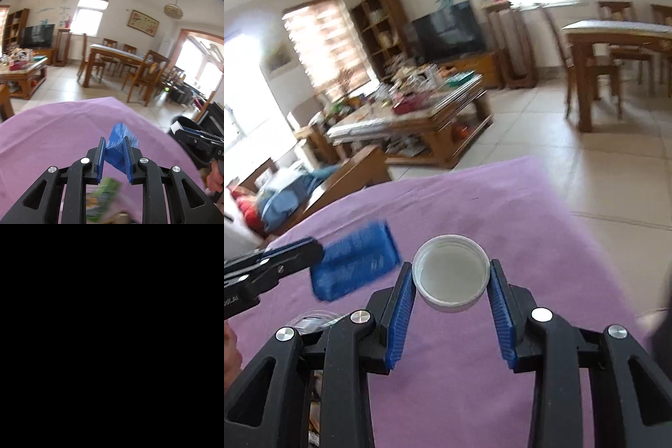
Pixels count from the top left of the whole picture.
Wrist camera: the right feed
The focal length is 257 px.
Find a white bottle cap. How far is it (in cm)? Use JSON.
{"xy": [451, 280], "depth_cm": 10.8}
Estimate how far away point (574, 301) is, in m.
0.171
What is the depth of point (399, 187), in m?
0.383
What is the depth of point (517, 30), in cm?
233.5
